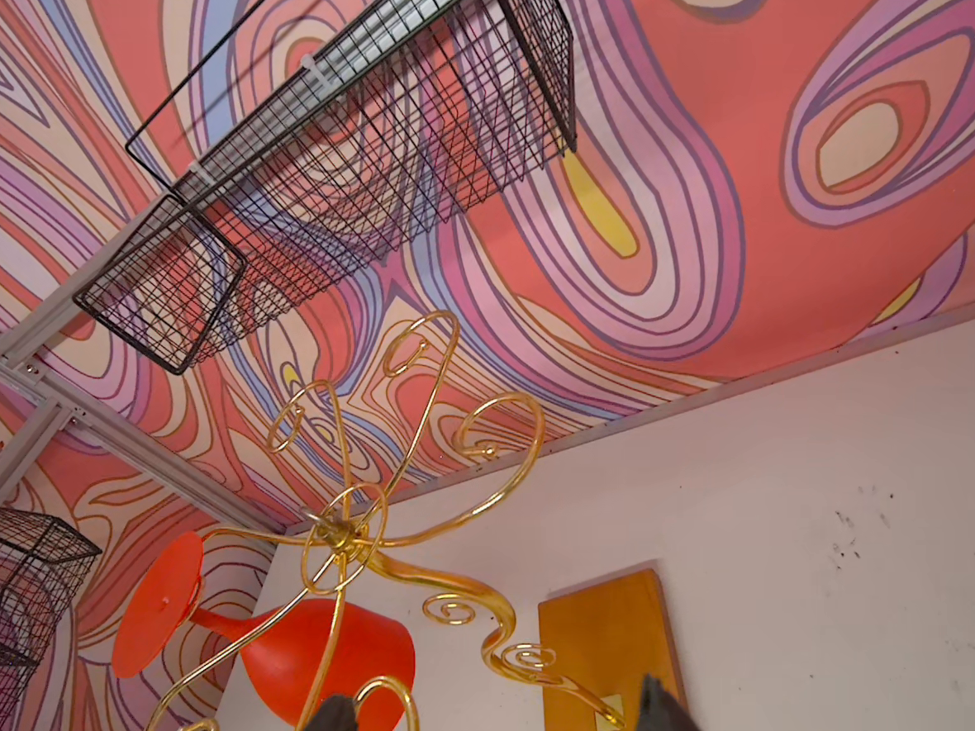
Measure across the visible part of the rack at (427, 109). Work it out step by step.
True span ≈ 16.9 cm
Edges: (279, 87), (411, 238)
Span in the image = √((411 - 279)² + (238 - 87)²) = 201 px
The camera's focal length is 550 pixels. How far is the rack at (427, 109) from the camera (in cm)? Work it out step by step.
Depth = focal length × true span / span in the image = 550 × 16.9 / 201 = 46.2 cm
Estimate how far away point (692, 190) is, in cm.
48.8
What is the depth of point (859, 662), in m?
0.395
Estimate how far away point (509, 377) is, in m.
0.673
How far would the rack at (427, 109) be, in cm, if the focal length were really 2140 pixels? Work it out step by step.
Depth = focal length × true span / span in the image = 2140 × 16.9 / 201 = 179.9 cm
